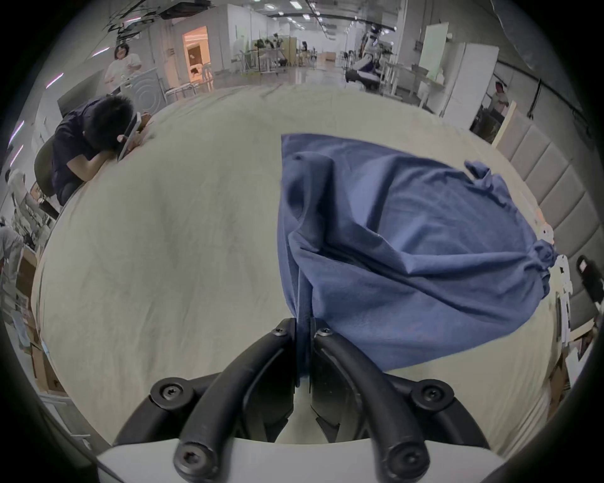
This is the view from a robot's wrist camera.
Do you think the point at <275, 354> or the point at <175, 161> is closer to the camera? The point at <275, 354>.
checking depth order, the point at <437, 185> or the point at <425, 118> nearer the camera? The point at <437, 185>.
How much distance lies between the point at <457, 193> and the point at <175, 161>, point to point? 496 mm.
How far back from the lens is the point at <383, 158>? 236 mm.
Say the depth of the point at <457, 193>. 221 mm.
